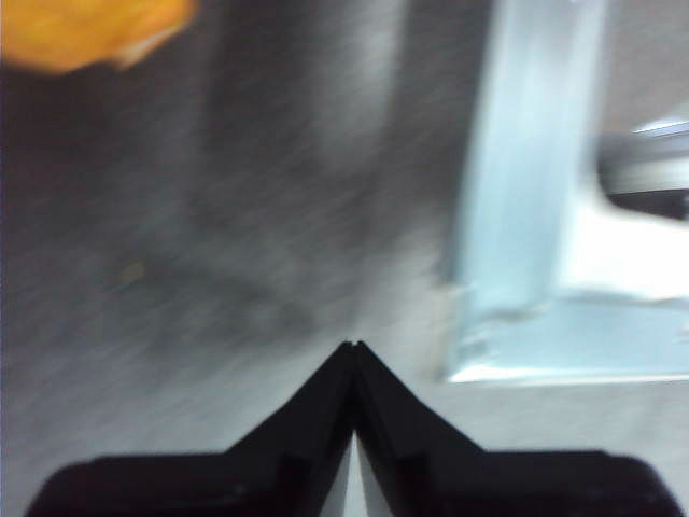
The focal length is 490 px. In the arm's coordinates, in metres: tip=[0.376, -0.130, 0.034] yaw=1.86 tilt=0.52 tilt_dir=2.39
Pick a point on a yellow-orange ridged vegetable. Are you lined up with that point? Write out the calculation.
Yellow-orange ridged vegetable: pixel (85, 27)
Going straight down, the gripper lands at: (322, 353)
Error right in the image: about -0.055 m
Error up in the image: about 0.073 m
Image right, in the arm's axes = (cos(yaw), sin(yaw)) = (cos(1.86), sin(1.86)) = (-0.285, 0.958)
Image up, in the arm's axes = (-sin(yaw), cos(yaw)) = (-0.958, -0.285)
Move = error right * image right + error up * image up = -0.055 * (-0.285, 0.958) + 0.073 * (-0.958, -0.285) = (-0.054, -0.073) m
Target = tip + move = (0.376, -0.130) + (-0.054, -0.073) = (0.322, -0.203) m
Length of the move = sqrt((-0.054)^2 + (-0.073)^2) = 0.091 m
Lined up (within 0.02 m)? 0.091 >= 0.02, so no
